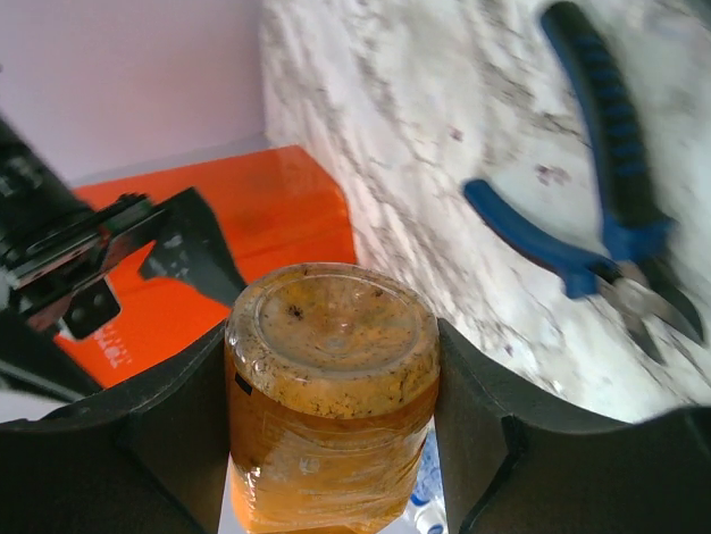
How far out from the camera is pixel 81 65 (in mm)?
665

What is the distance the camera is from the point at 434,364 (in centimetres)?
11.8

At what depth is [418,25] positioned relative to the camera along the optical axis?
0.963 ft

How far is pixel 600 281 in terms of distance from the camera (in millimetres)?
194

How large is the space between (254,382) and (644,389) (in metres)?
0.196

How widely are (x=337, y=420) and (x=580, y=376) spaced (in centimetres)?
20.0

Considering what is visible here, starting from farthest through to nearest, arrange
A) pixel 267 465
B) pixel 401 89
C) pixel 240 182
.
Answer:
pixel 240 182 → pixel 401 89 → pixel 267 465

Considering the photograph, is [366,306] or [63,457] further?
[366,306]

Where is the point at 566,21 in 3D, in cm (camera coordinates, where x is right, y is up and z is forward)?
(8.4, 9.8, 17.6)

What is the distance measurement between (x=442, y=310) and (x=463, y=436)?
303 millimetres

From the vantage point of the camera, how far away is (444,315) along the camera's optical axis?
39.4 centimetres

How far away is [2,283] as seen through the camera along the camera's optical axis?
0.210 metres

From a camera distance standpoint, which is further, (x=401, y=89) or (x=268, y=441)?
(x=401, y=89)

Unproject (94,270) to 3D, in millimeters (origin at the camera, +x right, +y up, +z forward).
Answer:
(-149, -2, 253)

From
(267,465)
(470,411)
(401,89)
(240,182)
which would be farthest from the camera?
(240,182)

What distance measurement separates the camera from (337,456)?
10.9cm

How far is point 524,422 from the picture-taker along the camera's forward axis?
2.57 inches

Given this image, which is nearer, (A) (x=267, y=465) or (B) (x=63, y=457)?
(B) (x=63, y=457)

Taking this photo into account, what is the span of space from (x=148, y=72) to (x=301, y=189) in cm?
37.9

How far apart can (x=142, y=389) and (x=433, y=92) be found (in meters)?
0.275

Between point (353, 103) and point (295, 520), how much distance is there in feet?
1.281

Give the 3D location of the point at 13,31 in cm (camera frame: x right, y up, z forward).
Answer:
(-45.4, 31.2, 59.1)

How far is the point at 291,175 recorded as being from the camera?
60.4 centimetres
